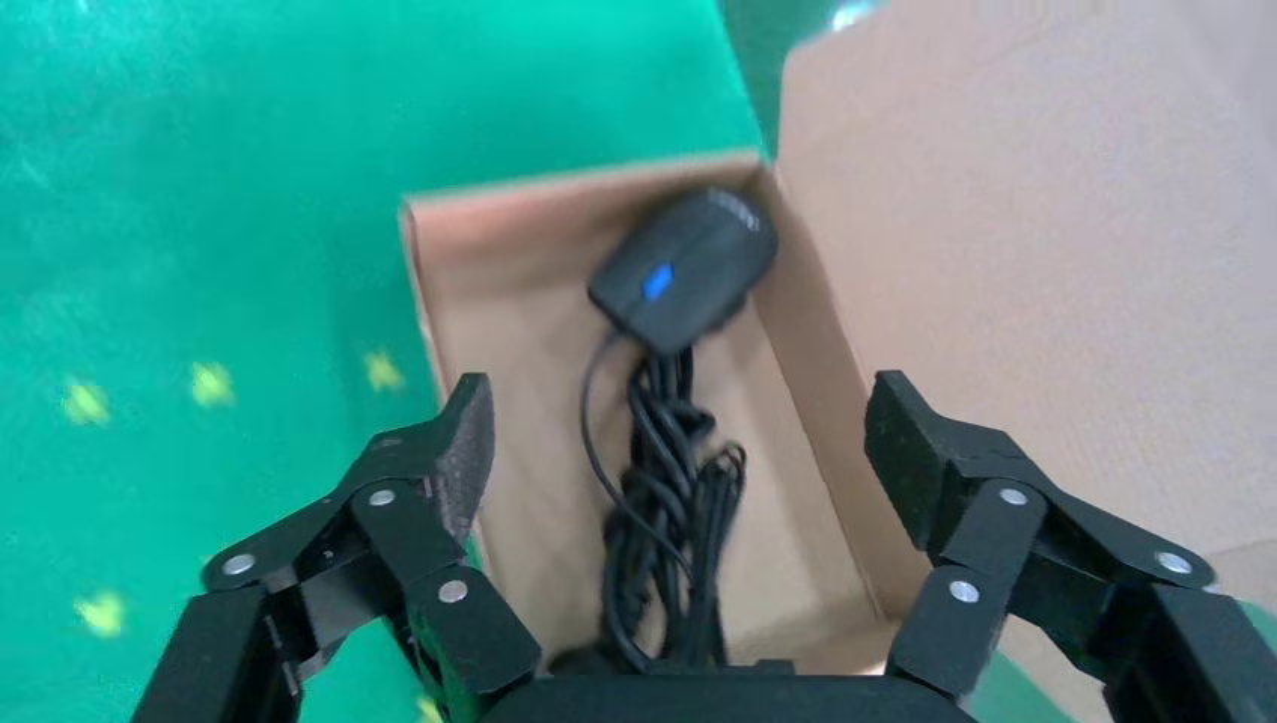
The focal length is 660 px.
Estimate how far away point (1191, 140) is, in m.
0.25
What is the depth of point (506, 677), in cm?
7.2
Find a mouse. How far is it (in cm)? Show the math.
Location: (672, 285)
Edges: (625, 331), (752, 204)
Apparent size = √((752 − 625)² + (331 − 204)²) = 180 px
Real size ≈ 8.8 cm
Distance from the camera = focal length × real size ÷ apparent size = 660 × 8.8 ÷ 180 = 32.3 cm
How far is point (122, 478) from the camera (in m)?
0.25
